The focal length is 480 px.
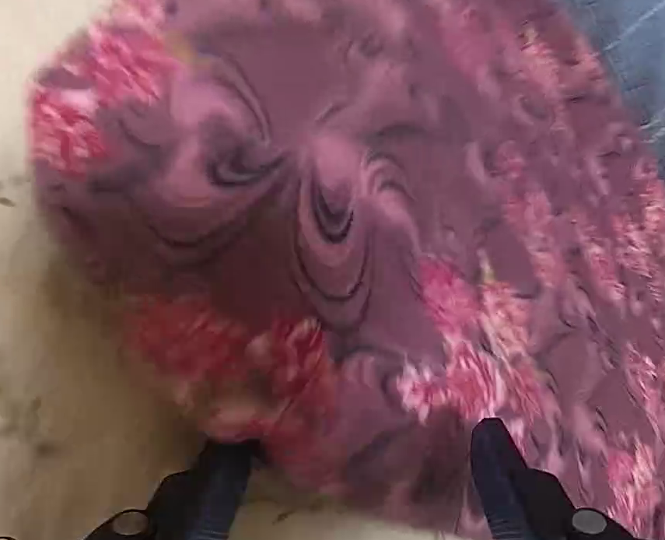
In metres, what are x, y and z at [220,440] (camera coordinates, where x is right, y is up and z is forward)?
(-0.025, -0.037, 0.099)

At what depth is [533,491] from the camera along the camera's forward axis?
0.079 metres

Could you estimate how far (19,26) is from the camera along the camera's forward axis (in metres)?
0.097

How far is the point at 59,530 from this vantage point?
3.10 inches

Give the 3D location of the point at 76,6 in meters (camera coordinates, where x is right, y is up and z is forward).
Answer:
(-0.075, 0.078, 0.109)

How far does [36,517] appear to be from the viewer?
7.6cm

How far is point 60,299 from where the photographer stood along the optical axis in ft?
0.306

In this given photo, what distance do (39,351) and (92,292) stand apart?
0.061 ft

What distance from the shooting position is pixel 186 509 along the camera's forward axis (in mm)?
75

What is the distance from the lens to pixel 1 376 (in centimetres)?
8.0

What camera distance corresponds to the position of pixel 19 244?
90mm

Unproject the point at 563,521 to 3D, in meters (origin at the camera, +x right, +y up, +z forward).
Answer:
(0.040, -0.044, 0.069)

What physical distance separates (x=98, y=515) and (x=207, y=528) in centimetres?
3.0

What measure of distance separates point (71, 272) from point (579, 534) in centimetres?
11.4

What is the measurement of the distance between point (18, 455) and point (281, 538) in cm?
7.1

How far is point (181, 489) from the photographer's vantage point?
81mm
